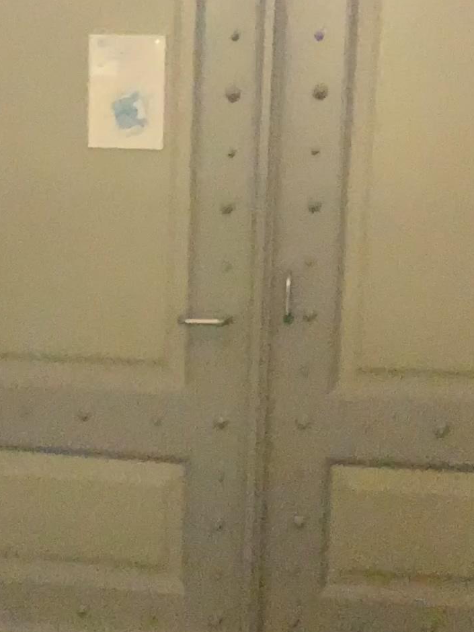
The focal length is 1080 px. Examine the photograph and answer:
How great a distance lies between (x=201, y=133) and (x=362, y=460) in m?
1.02

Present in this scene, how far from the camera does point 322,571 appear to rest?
123 inches

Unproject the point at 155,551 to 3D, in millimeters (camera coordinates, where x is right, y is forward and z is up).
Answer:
(-235, 3117, -681)

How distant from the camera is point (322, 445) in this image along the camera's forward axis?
3.06 meters

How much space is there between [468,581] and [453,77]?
1.41 m

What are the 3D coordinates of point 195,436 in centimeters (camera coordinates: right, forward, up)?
(-12, 305, -34)

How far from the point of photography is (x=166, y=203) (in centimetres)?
296

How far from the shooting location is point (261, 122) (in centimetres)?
292

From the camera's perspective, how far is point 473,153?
2.92m

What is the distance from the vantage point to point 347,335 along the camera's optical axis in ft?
9.89

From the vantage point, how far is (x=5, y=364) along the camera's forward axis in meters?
3.08

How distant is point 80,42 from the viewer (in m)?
2.93

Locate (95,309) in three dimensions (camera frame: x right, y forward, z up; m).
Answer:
(-0.40, 3.03, 0.02)

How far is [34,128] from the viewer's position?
2.98m
